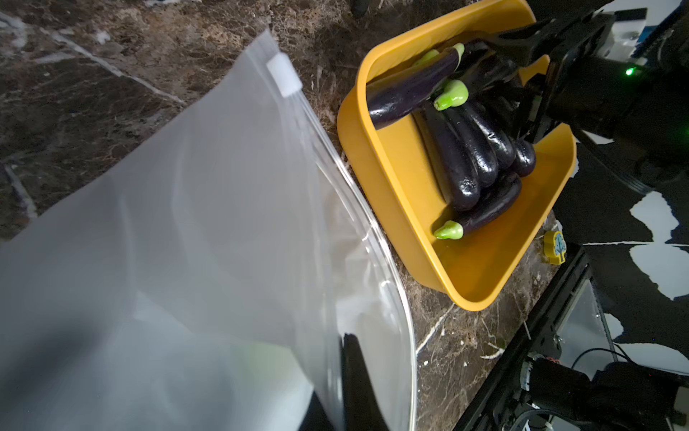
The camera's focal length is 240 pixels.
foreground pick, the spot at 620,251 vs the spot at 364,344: the spot at 364,344
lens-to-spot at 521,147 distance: 32.2 cm
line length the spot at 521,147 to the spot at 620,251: 37.2 cm
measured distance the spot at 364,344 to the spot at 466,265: 15.0 cm
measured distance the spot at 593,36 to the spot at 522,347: 38.2 cm
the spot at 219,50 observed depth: 21.1 cm
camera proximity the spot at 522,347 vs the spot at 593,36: the spot at 593,36
